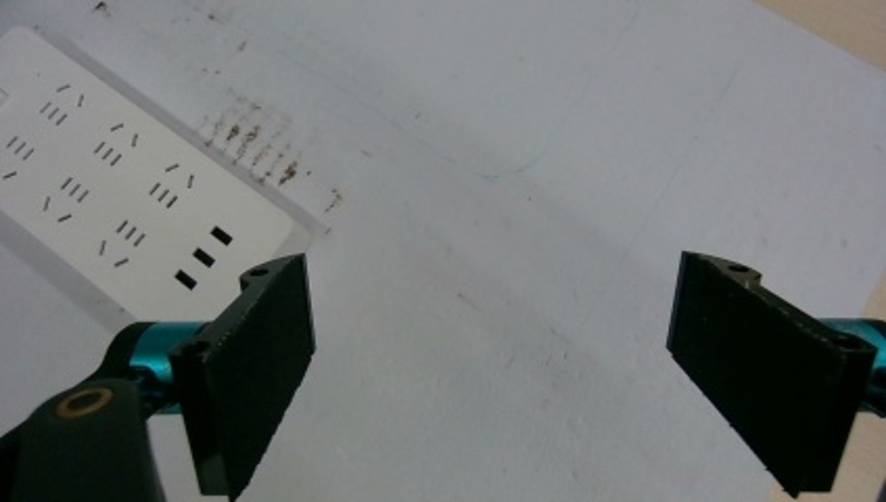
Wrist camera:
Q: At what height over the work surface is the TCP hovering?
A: 140 millimeters.
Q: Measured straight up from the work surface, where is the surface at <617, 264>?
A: 0 millimeters.
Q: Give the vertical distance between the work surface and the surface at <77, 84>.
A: 29 millimeters.
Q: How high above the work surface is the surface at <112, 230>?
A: 28 millimeters.
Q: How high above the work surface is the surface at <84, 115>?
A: 29 millimeters.
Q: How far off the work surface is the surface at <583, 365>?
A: 0 millimeters.
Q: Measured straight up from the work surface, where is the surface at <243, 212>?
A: 29 millimeters.
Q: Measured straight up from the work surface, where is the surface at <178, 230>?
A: 28 millimeters.
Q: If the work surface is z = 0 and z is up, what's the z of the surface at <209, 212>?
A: 28 millimeters.
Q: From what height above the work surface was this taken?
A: 251 millimeters.
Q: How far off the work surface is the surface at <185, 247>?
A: 28 millimeters.
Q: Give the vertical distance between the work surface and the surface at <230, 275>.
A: 28 millimeters.
